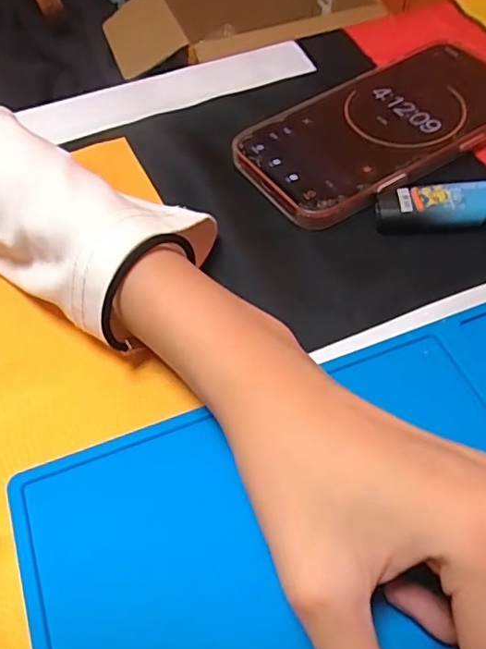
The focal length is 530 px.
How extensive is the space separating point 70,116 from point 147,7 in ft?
2.030

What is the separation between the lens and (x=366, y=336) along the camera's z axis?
24.1 cm

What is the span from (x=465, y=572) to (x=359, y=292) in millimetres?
146

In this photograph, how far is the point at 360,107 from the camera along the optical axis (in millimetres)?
323

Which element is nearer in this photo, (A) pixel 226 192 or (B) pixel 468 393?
(B) pixel 468 393

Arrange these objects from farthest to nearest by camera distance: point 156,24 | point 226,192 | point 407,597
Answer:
point 156,24
point 226,192
point 407,597

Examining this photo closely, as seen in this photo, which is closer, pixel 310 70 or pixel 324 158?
pixel 324 158

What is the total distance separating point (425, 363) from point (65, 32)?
946 millimetres

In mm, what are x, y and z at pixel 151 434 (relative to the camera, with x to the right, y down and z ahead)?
(-37, 44, 212)

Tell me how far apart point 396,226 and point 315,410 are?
0.470 ft

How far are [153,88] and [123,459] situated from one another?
270 mm

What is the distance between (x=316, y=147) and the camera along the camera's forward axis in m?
0.303

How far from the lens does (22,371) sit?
9.37 inches

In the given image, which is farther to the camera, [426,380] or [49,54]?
[49,54]

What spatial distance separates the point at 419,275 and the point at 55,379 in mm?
174

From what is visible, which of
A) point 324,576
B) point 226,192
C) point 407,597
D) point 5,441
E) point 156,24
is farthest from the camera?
point 156,24

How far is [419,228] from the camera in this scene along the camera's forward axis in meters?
0.274

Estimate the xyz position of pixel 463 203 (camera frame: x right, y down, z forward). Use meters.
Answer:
(0.107, -0.058, 0.270)

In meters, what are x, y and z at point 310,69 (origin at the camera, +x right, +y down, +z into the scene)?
(0.044, -0.165, 0.368)

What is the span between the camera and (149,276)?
0.648 ft

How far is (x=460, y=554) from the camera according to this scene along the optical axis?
0.127m

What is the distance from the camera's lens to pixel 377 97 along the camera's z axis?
0.328 meters

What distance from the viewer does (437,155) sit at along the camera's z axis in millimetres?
298
